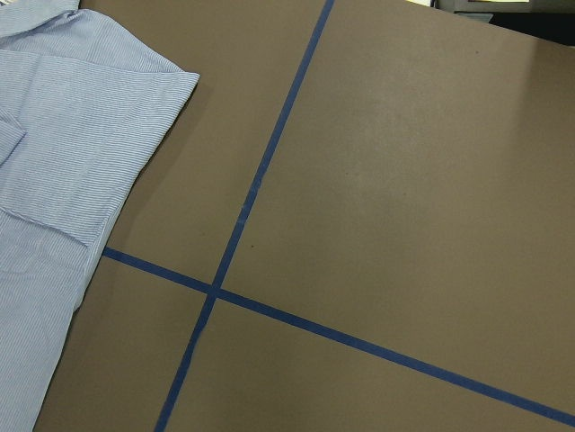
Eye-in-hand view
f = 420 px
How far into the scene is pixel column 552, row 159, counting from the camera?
Seen from the camera, pixel column 552, row 159 lies at a depth of 45.6 centimetres.
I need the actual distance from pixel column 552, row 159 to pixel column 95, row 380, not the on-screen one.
Straight-line distance, pixel column 552, row 159 to pixel column 95, row 380: 53.4 centimetres.
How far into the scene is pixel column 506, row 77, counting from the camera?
From where the picture was taken, pixel column 506, row 77 is about 47.9 centimetres away.
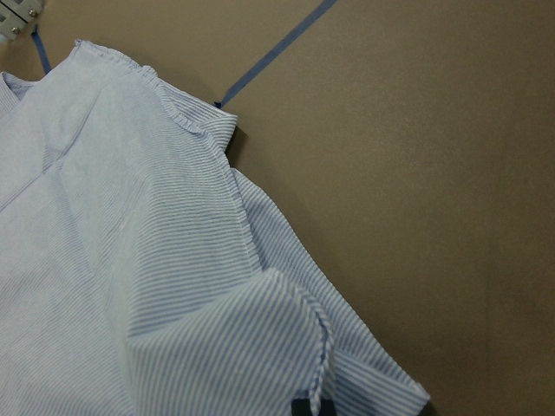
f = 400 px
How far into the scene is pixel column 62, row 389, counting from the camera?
Seen from the camera, pixel column 62, row 389 lies at a depth of 24.4 centimetres.
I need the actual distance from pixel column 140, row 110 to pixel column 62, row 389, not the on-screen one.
Straight-line distance, pixel column 140, row 110 to pixel column 62, row 389: 21.2 centimetres.
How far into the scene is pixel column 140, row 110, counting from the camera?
From where the picture was taken, pixel column 140, row 110 is about 33.2 centimetres away.
